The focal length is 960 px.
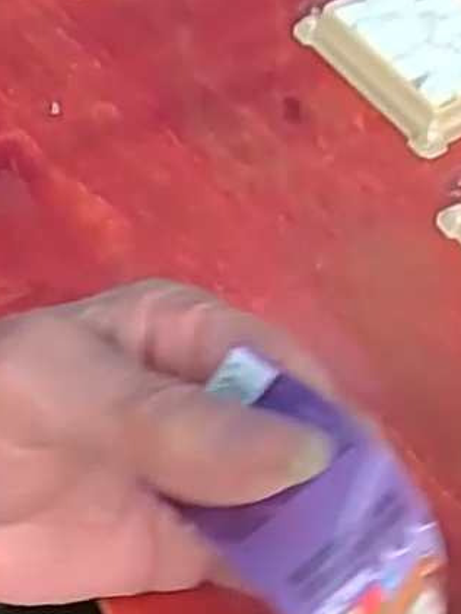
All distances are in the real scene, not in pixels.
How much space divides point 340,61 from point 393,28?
24mm

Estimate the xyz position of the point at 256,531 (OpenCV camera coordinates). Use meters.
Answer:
(0.005, 0.041, 0.172)

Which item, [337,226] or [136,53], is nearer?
[337,226]

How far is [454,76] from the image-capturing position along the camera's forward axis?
1.244 ft

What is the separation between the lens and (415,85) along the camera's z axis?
1.219ft

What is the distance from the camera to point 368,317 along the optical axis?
32.5cm

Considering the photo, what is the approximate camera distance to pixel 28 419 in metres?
0.178

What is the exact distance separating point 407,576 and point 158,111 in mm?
236

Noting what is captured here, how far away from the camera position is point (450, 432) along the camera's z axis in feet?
0.975

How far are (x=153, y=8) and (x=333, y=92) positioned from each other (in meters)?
0.082

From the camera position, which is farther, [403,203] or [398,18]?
[398,18]

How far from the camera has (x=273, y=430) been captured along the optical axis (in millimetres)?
168

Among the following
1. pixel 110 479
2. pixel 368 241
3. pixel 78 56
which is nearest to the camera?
pixel 110 479

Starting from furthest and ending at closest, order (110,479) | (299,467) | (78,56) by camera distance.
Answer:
(78,56) → (110,479) → (299,467)

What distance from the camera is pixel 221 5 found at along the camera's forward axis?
1.335ft

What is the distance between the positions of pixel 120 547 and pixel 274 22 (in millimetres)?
246

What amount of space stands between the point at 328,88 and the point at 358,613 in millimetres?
261

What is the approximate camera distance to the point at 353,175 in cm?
36.0

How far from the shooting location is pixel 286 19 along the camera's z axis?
0.402 m

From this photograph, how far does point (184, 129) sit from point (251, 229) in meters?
0.051

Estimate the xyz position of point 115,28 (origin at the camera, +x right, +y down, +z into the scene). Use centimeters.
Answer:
(-4.6, -10.9, 39.6)

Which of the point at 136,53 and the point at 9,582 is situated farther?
the point at 136,53

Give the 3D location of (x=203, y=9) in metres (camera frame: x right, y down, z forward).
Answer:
(-0.011, -0.118, 0.404)
